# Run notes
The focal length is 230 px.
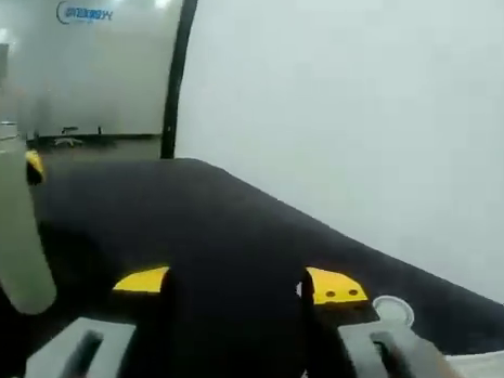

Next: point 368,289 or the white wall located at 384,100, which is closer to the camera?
point 368,289

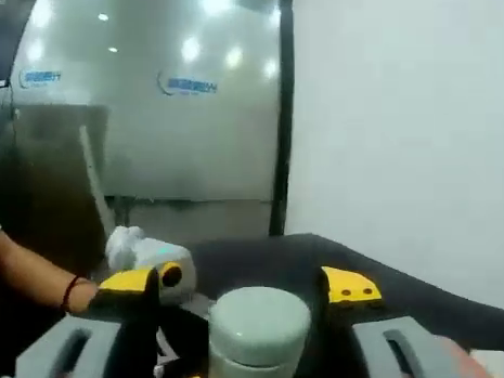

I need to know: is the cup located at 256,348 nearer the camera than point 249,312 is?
yes

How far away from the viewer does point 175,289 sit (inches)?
7.6 in

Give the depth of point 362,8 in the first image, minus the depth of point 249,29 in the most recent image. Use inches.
-21.5 in

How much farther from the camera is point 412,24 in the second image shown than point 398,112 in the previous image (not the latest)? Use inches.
2.5 in

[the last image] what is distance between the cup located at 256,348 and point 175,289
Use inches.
4.8 in

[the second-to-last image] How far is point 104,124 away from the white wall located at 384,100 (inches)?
36.3 in

